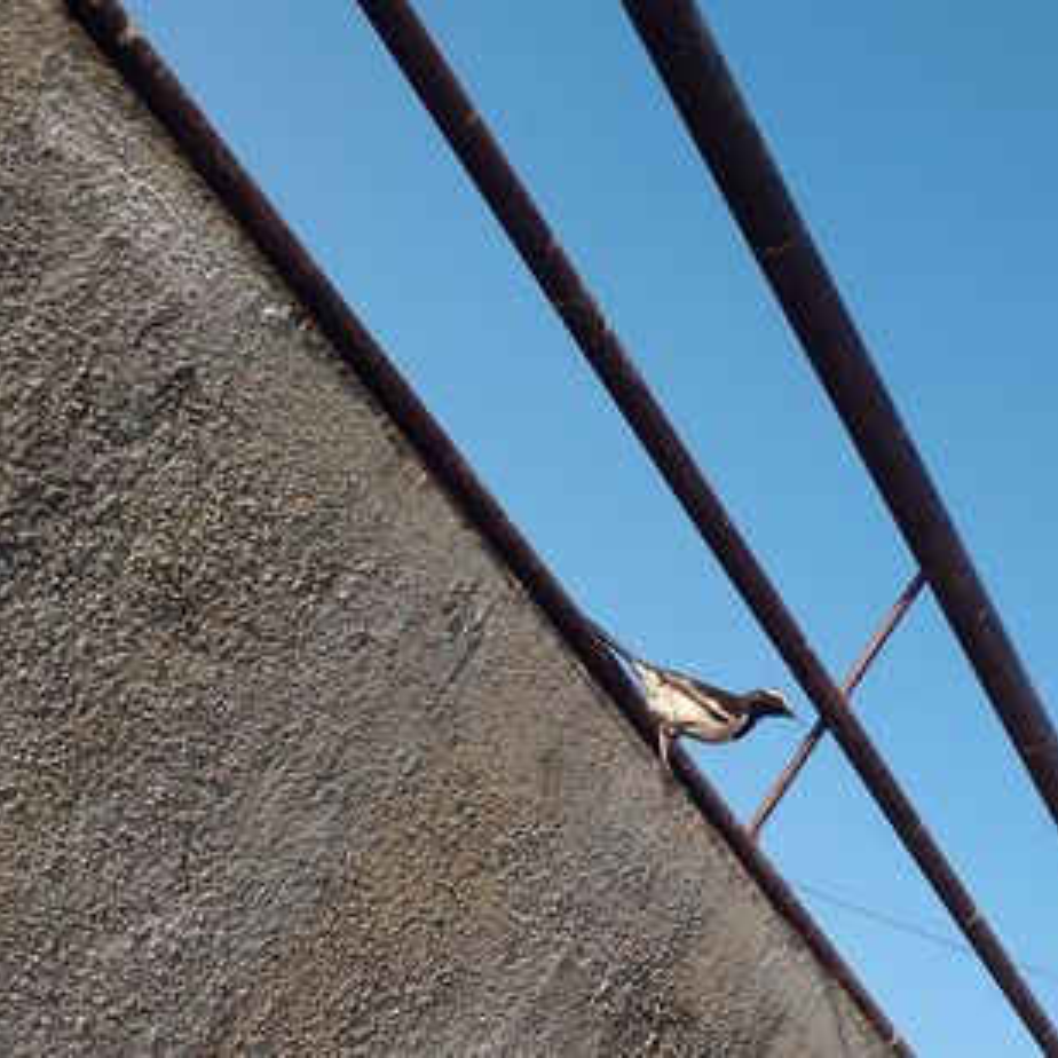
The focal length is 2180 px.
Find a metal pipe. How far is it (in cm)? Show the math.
Location: (846, 695)
Edges: (750, 836), (922, 571)
Size in the image = √((922 - 750)² + (836 - 571)²) = 316 px
Physical size ≈ 29.6 cm
Depth = focal length × physical size / size in the image = 2180 × 29.6 / 316 = 204.2 cm
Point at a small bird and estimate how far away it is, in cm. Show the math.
Location: (695, 702)
Edges: (592, 626), (791, 716)
Size in the image = √((791 - 592)² + (716 - 626)²) = 218 px
Physical size ≈ 19.1 cm
Depth = focal length × physical size / size in the image = 2180 × 19.1 / 218 = 191.0 cm
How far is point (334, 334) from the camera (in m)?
1.609
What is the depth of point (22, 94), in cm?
146.2
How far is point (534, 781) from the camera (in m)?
1.765
